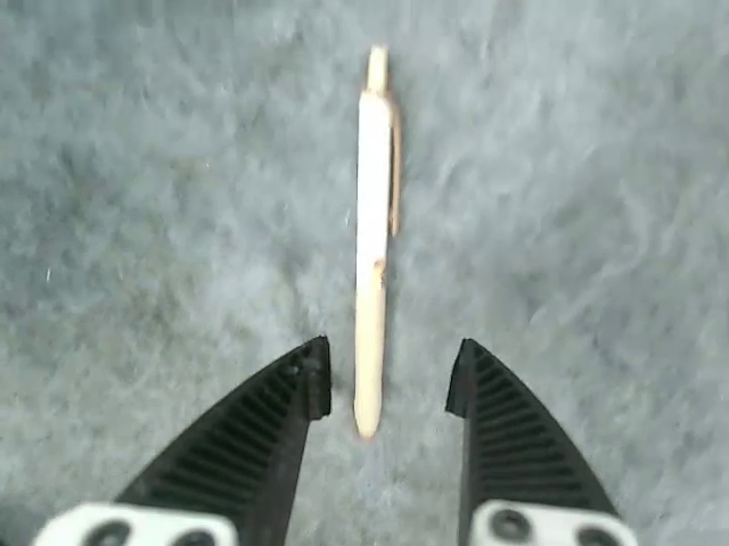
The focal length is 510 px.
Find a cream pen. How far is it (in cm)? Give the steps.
Location: (375, 228)
Opposite edges: (374, 434), (381, 46)
Apparent size = √((381 − 374)² + (434 − 46)²) = 388 px
True size ≈ 14.8 cm
Depth = focal length × true size / apparent size = 510 × 14.8 / 388 = 19.5 cm
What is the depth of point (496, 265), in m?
0.193
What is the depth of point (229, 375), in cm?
20.4
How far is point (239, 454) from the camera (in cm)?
9.1
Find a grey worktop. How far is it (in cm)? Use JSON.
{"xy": [138, 171], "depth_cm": 17.6}
